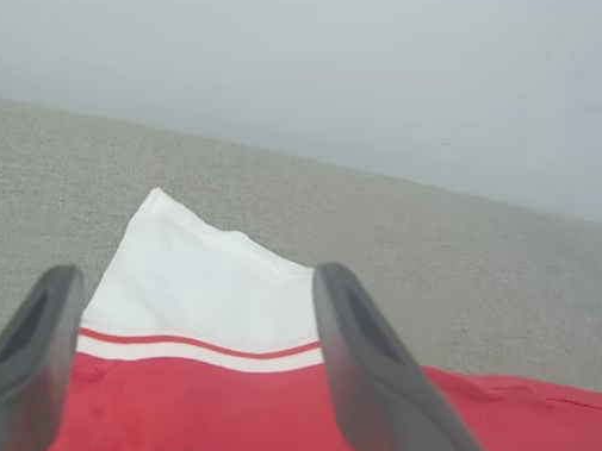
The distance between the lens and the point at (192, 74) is 62.4 cm.
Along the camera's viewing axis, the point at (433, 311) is 38.1 cm out.
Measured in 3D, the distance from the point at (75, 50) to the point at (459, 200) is 40.4 cm.
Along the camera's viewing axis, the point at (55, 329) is 8.3 cm out.
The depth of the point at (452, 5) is 64.3 cm.
